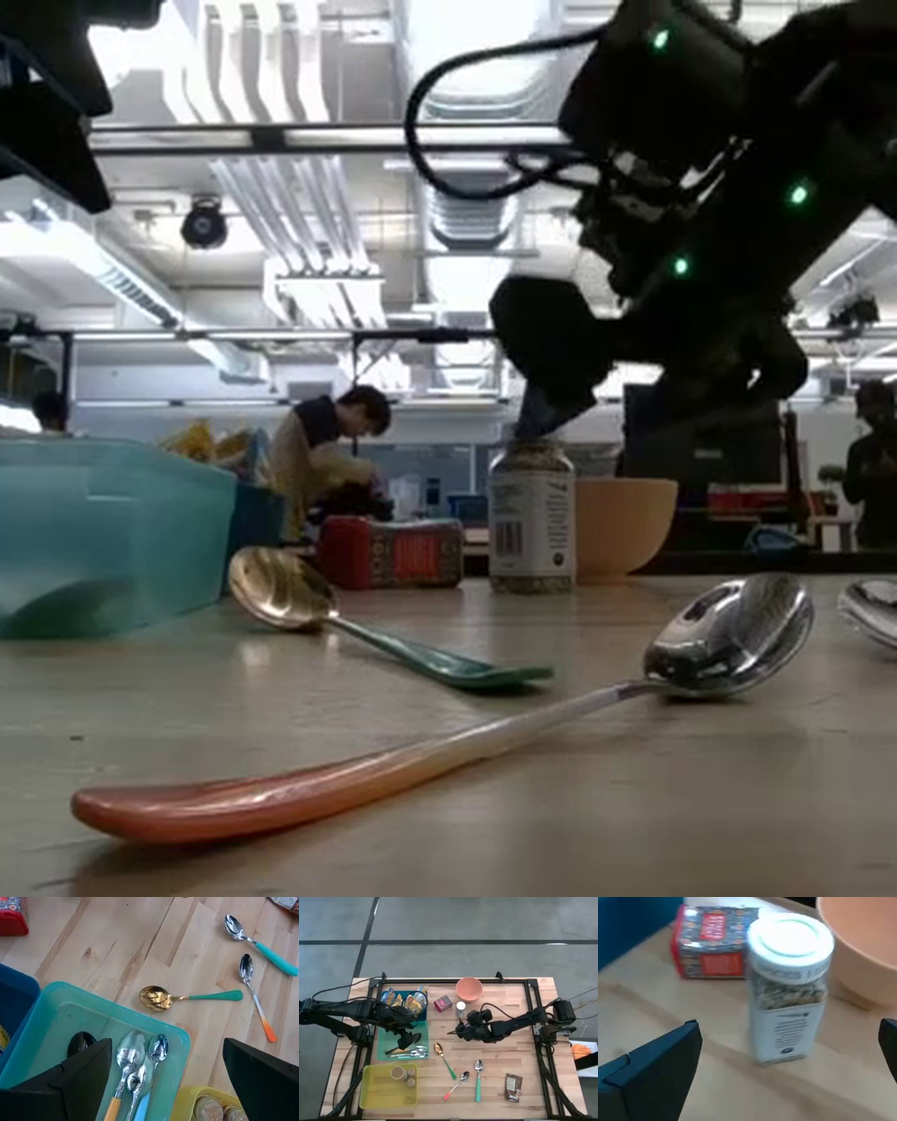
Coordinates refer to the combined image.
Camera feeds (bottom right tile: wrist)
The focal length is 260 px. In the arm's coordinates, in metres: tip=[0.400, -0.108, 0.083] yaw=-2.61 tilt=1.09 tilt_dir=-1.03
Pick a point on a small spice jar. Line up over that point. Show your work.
Small spice jar: at (790, 988)
Going straight down, the gripper lands at: (788, 1106)
Error right in the image ≈ -0.001 m
Error up in the image ≈ 0.030 m
Image right, in the arm's axes = (cos(yaw), sin(yaw)) = (cos(-2.61), sin(-2.61)) = (-0.862, -0.507)
Image up, in the arm's axes = (-sin(yaw), cos(yaw)) = (0.507, -0.862)
Move = error right × image right + error up × image up = -0.001 × (-0.862, -0.507) + 0.030 × (0.507, -0.862) = (0.016, -0.025) m
New position = tip + move = (0.400, -0.108) + (0.016, -0.025) = (0.416, -0.133) m
Distance to move = √(0.016² + (-0.025)²) = 0.030 m
Already lined up (within 0.02 m)? 0.030 ≥ 0.02, so no
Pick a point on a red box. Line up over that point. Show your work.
Red box: at (715, 942)
Going straight down, the gripper lands at: (788, 1106)
Error right in the image ≈ -0.061 m
Error up in the image ≈ 0.124 m
Image right, in the arm's axes = (cos(yaw), sin(yaw)) = (cos(-2.61), sin(-2.61)) = (-0.862, -0.507)
Image up, in the arm's axes = (-sin(yaw), cos(yaw)) = (0.507, -0.862)
Move = error right × image right + error up × image up = -0.061 × (-0.862, -0.507) + 0.124 × (0.507, -0.862) = (0.115, -0.076) m
New position = tip + move = (0.400, -0.108) + (0.115, -0.076) = (0.515, -0.184) m
Distance to move = √(0.115² + (-0.076)²) = 0.138 m
Already lined up (within 0.02 m)? 0.138 ≥ 0.02, so no
